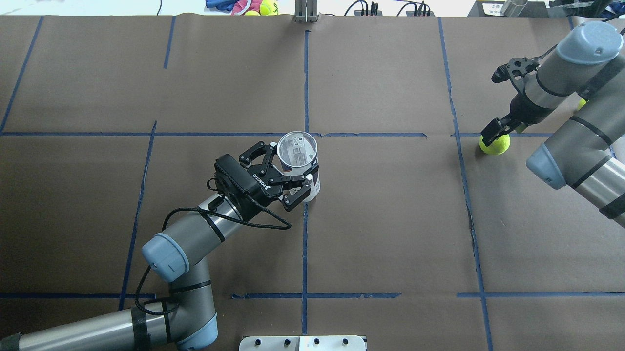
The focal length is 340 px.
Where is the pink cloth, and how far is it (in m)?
(255, 5), 1.154 m
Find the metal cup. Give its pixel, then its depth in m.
(511, 8), 1.072 m
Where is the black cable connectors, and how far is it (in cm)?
(422, 9), 112.4 cm
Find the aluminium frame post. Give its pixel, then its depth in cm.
(305, 10), 99.1 cm
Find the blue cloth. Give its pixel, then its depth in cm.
(222, 6), 117.7 cm
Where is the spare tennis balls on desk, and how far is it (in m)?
(267, 7), 1.112 m
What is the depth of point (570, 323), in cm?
74.1
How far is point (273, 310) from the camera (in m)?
0.74
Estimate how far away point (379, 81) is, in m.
0.96
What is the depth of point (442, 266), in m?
0.79
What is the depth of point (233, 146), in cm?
88.5
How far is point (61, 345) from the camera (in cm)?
51.2
